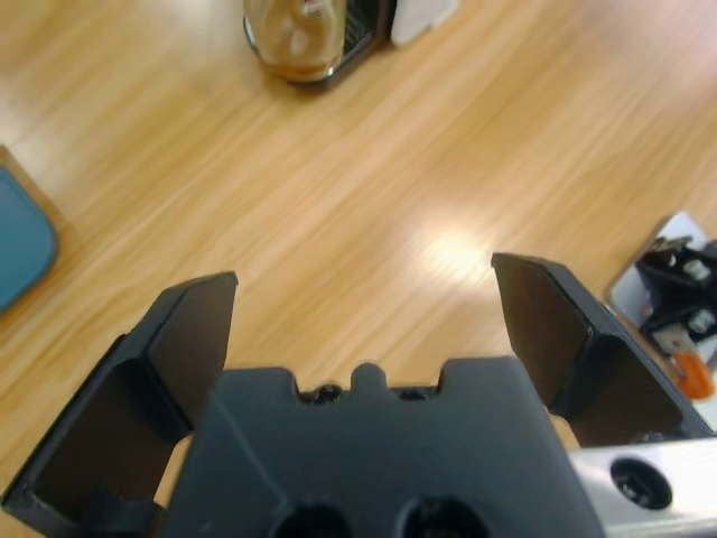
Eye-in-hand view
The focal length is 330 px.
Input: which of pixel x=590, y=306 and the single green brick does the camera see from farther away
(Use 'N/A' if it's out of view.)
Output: N/A
Input: What is the distance between the camera and pixel x=301, y=157? Use centimeters. Digits only.
Output: 26.9
Input: Camera-to-pixel x=82, y=165 range? Use centimeters. Digits only.
Output: 25.2
Input: Let me know the depth of the blue tray. Use centimeters. Digits only. (Use 'N/A' if it's out of view.)
Output: 24.3
